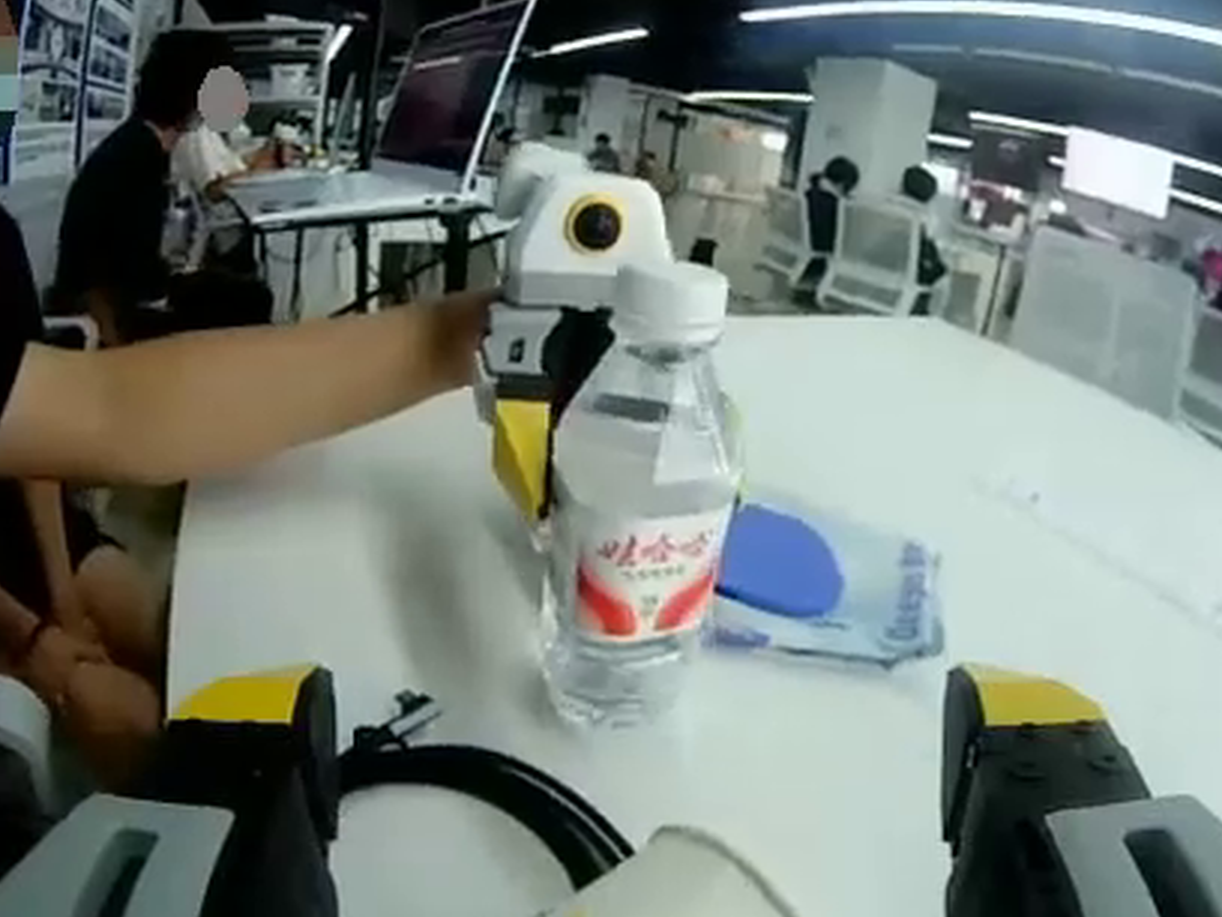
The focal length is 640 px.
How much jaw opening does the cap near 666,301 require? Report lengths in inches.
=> about 1.2 in
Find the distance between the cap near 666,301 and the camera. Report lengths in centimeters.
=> about 17.2 cm
